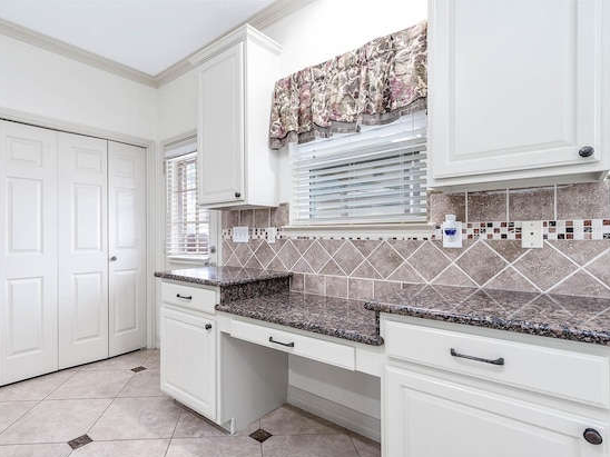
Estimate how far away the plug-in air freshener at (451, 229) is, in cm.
165.6
